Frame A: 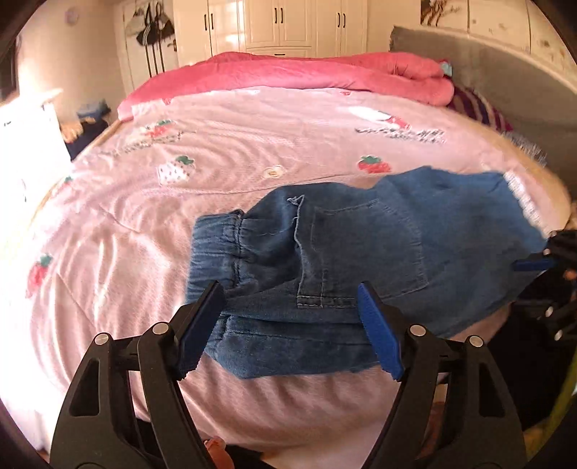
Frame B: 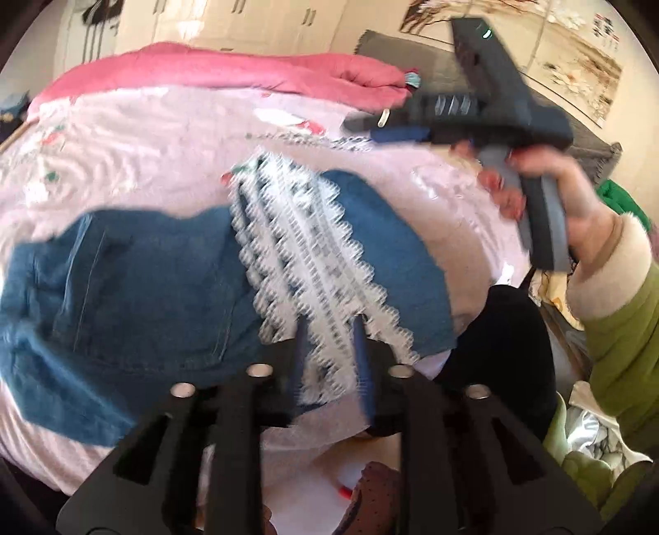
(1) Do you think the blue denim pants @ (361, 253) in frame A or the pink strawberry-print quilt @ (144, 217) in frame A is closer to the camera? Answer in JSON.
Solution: {"result": "blue denim pants"}
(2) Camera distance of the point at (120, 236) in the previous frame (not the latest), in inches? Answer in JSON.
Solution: {"result_in": 7.9}
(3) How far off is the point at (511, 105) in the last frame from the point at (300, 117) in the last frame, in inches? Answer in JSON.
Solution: {"result_in": 19.4}
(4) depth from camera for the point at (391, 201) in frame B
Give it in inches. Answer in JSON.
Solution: {"result_in": 13.2}
